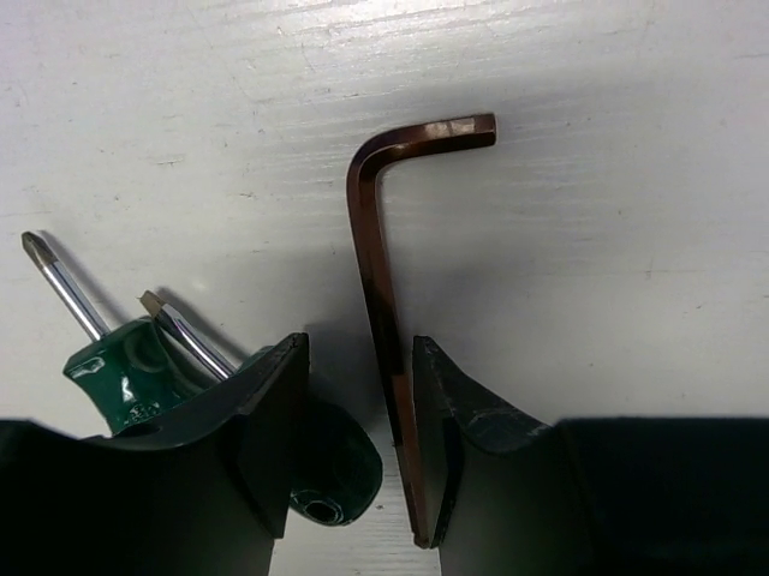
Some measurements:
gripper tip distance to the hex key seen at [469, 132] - 7cm
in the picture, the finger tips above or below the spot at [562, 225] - below
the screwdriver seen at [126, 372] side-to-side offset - left 7cm
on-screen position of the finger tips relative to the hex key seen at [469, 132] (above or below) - below
